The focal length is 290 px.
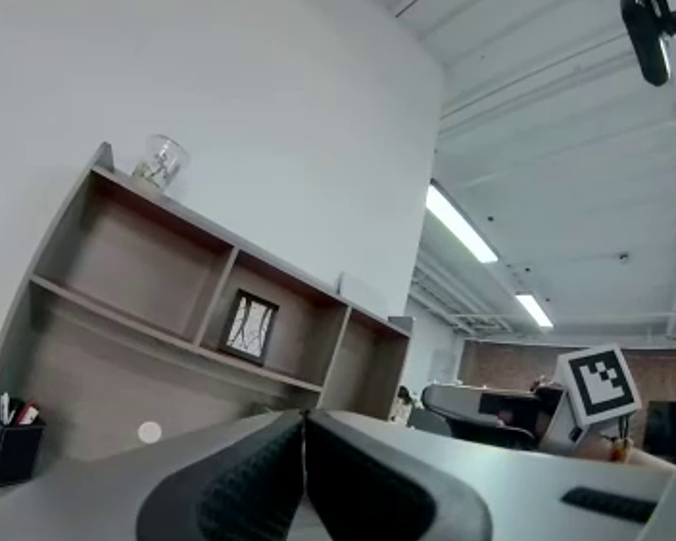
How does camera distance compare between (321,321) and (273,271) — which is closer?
(273,271)

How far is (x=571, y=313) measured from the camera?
13.434 ft

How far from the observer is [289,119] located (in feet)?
2.617

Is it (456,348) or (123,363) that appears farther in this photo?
(456,348)

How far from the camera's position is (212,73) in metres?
0.655

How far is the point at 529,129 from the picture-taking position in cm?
173.3

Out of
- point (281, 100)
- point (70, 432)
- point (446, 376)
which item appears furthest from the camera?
point (446, 376)

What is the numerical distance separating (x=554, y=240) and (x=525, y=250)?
365 mm

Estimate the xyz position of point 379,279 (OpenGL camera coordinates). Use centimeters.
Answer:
(13.7, -2.8, -95.8)

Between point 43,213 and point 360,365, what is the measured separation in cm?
90.2

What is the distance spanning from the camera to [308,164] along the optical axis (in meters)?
0.823

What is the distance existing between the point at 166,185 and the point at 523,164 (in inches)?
95.25

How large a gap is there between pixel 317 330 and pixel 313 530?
19.65 inches

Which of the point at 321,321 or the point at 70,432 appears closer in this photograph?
the point at 70,432

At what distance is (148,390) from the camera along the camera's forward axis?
0.514 m

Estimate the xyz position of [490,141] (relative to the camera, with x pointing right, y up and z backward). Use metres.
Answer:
(1.128, 0.940, -1.932)

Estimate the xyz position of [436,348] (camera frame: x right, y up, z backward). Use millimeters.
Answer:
(1928, -1491, -5434)

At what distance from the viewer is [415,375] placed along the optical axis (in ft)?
16.394

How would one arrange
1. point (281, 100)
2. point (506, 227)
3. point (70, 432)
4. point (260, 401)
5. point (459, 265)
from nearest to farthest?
point (70, 432) → point (260, 401) → point (281, 100) → point (506, 227) → point (459, 265)

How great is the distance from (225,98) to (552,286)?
172.99 inches

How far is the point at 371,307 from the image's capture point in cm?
88.6

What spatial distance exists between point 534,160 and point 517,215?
0.740m

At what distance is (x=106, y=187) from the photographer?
0.435 m
